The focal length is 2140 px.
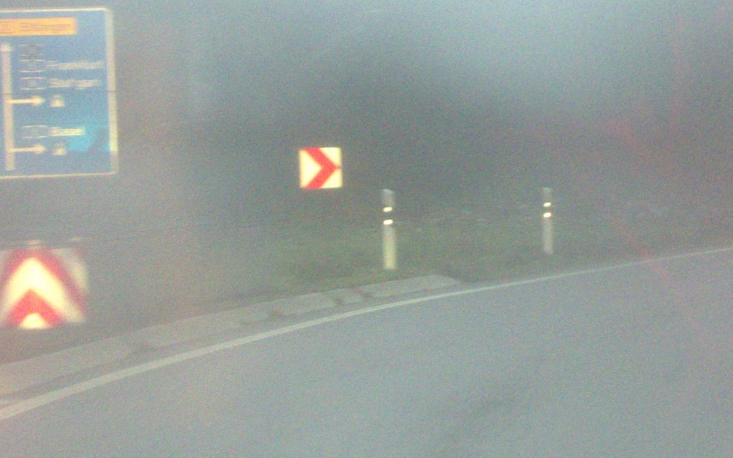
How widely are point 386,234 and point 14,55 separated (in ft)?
55.6

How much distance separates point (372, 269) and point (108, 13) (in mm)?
16878

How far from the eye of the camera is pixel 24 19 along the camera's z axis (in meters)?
41.3

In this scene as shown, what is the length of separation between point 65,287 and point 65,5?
23941 millimetres

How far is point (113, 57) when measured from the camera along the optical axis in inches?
1636

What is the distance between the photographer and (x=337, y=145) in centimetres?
2615

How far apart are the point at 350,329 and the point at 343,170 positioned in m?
1.93

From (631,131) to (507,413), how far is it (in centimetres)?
2572

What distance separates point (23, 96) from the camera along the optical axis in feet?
136

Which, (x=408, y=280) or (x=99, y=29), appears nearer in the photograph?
(x=408, y=280)

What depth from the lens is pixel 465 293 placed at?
25.5m

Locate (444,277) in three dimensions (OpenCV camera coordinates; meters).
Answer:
(0.96, 0.60, 26.43)

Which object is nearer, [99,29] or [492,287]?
[492,287]

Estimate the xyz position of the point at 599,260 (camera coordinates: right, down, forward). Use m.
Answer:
(3.53, 0.47, 32.40)

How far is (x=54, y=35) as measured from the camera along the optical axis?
4139 centimetres

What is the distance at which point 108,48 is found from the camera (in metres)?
41.6

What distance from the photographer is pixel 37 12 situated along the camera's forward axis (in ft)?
136

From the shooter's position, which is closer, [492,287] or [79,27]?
[492,287]

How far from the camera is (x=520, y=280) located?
26.6 m

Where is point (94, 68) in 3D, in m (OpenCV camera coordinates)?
(-5.27, -3.09, 41.56)

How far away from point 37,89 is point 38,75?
270mm
